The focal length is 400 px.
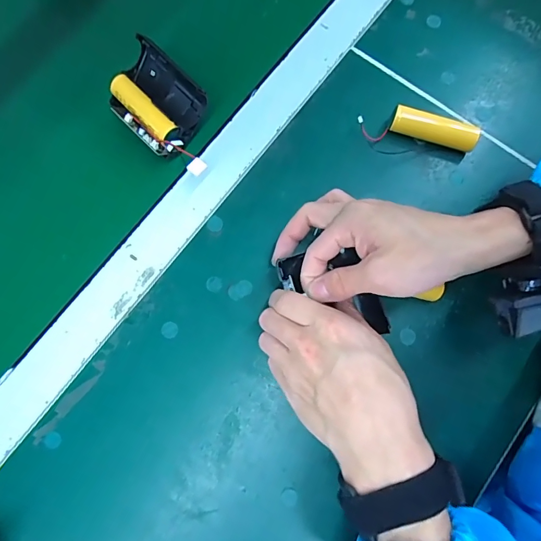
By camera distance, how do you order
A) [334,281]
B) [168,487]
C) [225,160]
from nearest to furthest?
1. [334,281]
2. [168,487]
3. [225,160]

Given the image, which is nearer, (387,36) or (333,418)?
(333,418)

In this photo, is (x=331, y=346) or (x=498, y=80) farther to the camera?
(x=498, y=80)

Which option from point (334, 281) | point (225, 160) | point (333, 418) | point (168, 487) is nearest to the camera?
point (333, 418)

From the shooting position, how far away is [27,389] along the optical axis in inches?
12.35

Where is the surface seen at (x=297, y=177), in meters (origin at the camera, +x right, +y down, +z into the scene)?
(0.025, -0.085, 0.366)

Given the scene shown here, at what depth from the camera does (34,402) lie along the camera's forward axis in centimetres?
31.2

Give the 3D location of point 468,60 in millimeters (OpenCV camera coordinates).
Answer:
(182, -193, 367)

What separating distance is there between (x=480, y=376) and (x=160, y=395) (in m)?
0.26

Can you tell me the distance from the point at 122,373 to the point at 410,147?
12.12 inches

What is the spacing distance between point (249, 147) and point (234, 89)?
62.4 cm

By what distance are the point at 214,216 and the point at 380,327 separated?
0.535 ft

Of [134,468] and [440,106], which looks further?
[440,106]

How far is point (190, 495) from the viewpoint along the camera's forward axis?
29.9cm

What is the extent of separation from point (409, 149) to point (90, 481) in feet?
1.22

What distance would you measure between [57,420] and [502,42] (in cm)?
50.8

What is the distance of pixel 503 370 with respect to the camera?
1.048 feet

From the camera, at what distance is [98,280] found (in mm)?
328

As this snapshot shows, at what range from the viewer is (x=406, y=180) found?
353 millimetres

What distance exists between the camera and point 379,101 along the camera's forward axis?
14.46 inches

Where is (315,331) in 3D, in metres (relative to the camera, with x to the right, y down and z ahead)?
(0.030, 0.040, 0.262)

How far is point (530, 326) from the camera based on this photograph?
9.69 inches

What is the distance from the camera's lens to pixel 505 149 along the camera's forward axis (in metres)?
0.35
